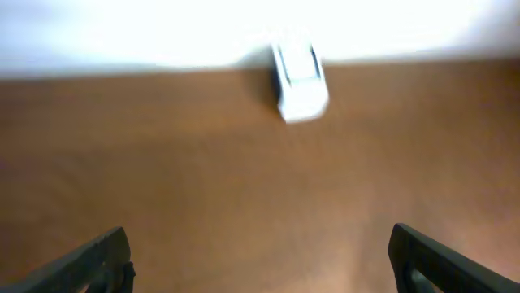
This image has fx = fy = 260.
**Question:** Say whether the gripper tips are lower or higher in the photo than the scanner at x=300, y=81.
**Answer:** Lower

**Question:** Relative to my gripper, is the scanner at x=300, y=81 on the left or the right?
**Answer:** Right

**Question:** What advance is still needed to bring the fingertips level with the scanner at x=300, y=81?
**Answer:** Around 41.1 centimeters

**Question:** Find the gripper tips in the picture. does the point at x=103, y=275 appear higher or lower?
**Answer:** Lower

